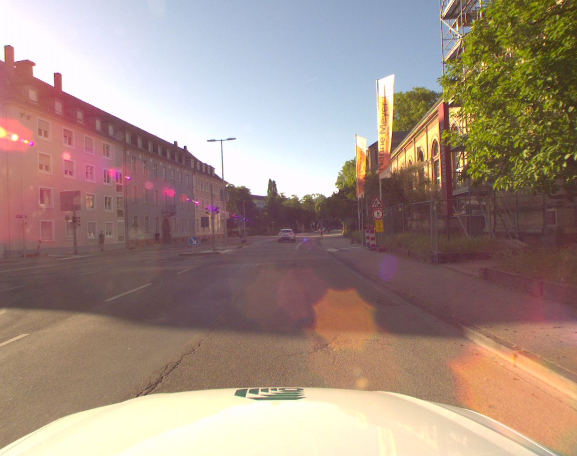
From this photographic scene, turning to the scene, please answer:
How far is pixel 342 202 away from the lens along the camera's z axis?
53.4 meters

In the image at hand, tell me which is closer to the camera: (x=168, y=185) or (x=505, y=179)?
(x=505, y=179)

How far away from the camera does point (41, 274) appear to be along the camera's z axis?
16164mm

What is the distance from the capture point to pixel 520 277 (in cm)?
889

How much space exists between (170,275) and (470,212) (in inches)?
595

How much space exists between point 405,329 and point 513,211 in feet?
43.1

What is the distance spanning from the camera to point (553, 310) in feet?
22.0

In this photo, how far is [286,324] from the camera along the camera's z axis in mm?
6778

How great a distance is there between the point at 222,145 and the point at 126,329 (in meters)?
28.8

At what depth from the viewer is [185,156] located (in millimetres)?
65362

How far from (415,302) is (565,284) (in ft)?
8.16

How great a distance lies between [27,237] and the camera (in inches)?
1187

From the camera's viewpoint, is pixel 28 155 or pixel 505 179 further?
pixel 28 155

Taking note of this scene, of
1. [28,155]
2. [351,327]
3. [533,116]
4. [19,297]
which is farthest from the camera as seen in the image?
[28,155]

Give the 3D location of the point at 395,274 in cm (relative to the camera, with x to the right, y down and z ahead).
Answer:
(304, 132, 1238)

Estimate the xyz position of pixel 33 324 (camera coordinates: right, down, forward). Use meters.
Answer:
(-4.33, 1.60, 6.85)

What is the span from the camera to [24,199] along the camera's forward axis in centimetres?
2993

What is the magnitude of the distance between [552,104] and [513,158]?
1.02 m

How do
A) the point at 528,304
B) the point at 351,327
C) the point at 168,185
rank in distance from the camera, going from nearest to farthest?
the point at 351,327 < the point at 528,304 < the point at 168,185

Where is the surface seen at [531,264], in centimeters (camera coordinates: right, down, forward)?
(485, 72, 882)

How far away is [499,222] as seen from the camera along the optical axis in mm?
19650

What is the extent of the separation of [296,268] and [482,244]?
6710 millimetres
